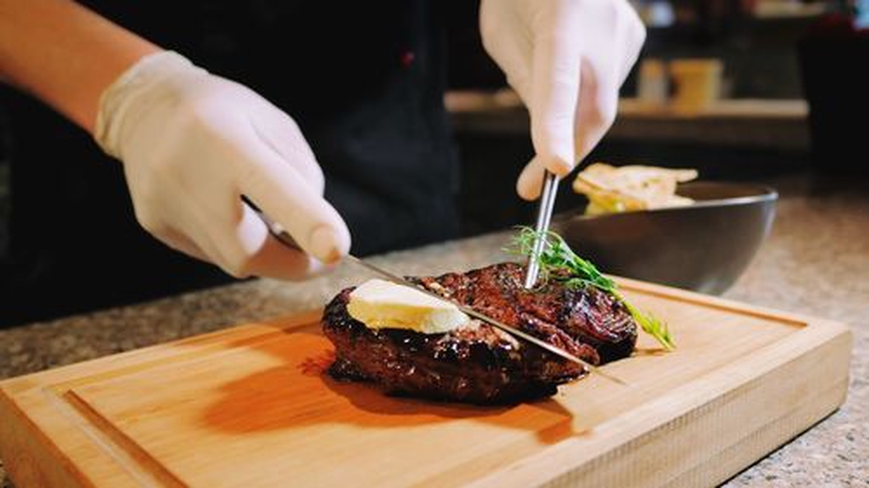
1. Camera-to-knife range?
around 23 in
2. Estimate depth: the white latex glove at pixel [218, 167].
around 24 in
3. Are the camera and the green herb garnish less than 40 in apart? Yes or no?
yes
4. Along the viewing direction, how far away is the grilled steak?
around 22 in
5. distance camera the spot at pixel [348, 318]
around 23 in
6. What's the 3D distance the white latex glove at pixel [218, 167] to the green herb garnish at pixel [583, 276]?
around 8 in
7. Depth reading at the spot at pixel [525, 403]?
around 22 in
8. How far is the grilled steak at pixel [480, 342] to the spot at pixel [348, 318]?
around 3 in
